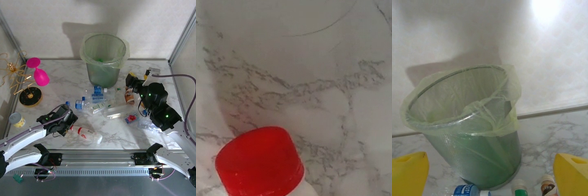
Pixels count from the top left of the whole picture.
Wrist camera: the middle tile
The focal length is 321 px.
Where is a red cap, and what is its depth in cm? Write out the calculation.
Pixel: (259, 166)
Edges: (223, 183), (296, 151)
Span in pixels = sqrt((296 - 223)**2 + (183 - 151)**2) = 80 px
Actual span ~ 2.9 cm
Depth = focal length * actual span / span in pixels = 321 * 2.9 / 80 = 11.6 cm
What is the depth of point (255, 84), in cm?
12.4
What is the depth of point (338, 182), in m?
0.164
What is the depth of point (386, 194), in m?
0.184
